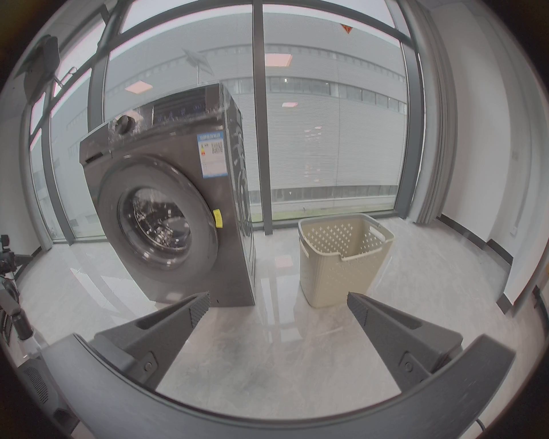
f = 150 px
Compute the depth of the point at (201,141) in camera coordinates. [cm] around 31.2cm
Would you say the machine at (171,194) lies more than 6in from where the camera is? yes
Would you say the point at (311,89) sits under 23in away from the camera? no
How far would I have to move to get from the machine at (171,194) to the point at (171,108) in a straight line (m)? around 0.227m
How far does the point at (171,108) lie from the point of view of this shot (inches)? around 10.3in
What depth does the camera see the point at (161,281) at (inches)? around 19.6in
